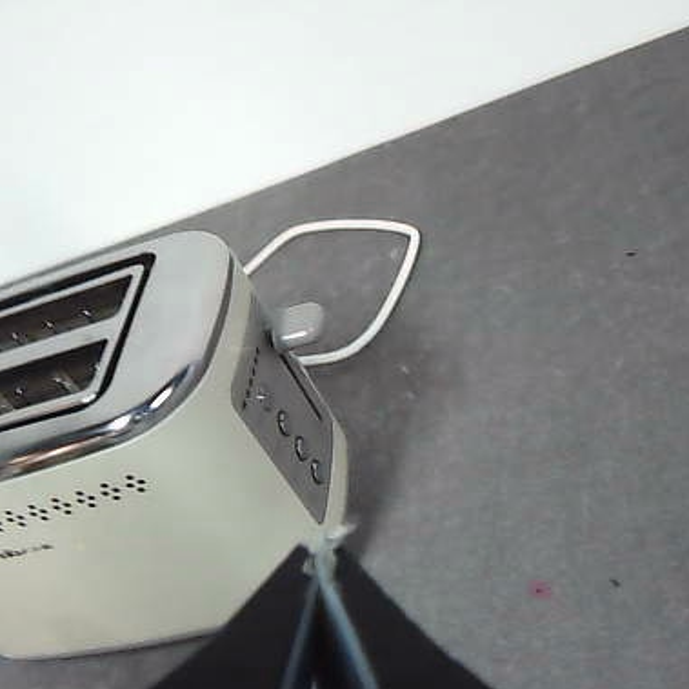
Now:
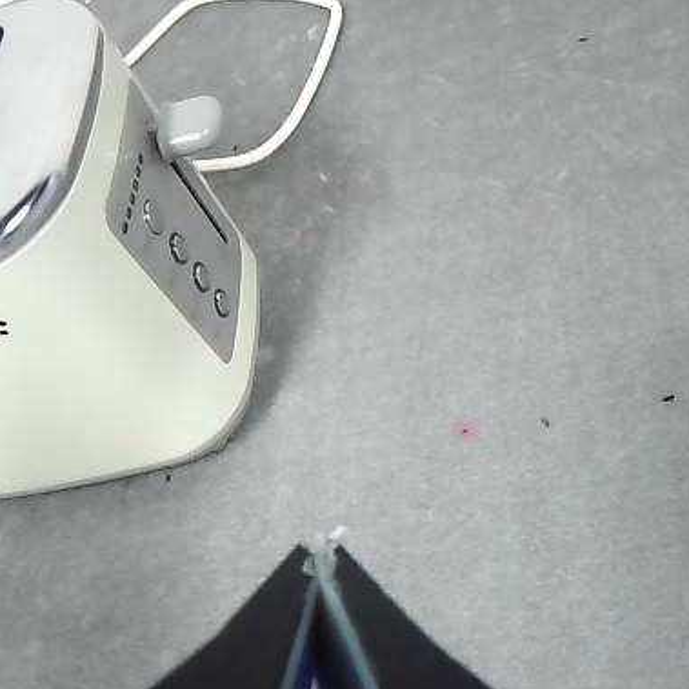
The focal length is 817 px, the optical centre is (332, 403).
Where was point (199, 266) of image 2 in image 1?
[299, 439]
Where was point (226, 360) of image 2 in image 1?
[319, 522]
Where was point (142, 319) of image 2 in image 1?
[252, 481]
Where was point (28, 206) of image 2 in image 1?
[171, 388]
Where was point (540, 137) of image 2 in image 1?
[596, 333]
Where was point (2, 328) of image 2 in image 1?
[141, 485]
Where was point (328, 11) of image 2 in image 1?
[407, 237]
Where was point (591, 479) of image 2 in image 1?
[661, 636]
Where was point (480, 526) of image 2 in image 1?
[557, 681]
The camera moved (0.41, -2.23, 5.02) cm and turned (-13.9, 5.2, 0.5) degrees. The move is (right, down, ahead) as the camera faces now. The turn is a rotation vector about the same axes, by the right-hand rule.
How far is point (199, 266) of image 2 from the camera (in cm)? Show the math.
Same point in image 1: (299, 439)
Lens distortion: small
Without the rotation = (299, 439) rotated by (13.9, -5.2, -0.5) degrees = (222, 239)
Disparity in y = 239 - 266 = -27 px
Pixels from centre = 239 - 403 = -164 px
Depth = (focal length · move down - pixels from centre · move ahead) / disparity = (817 · (-2.23) - (-164) · 5.02) / (-27) = (-1821.91 - (-823.28)) / (-27) = -998.63 / (-27) = 37.0 cm
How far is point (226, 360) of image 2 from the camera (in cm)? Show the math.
Same point in image 1: (319, 522)
Lens distortion: small
Without the rotation = (319, 522) rotated by (13.9, -5.2, -0.5) degrees = (245, 323)
Disparity in y = 323 - 360 = -37 px
Pixels from centre = 323 - 403 = -80 px
Depth = (focal length · move down - pixels from centre · move ahead) / disparity = (817 · (-2.23) - (-80) · 5.02) / (-37) = (-1821.91 - (-401.6)) / (-37) = -1420.31 / (-37) = 38.4 cm
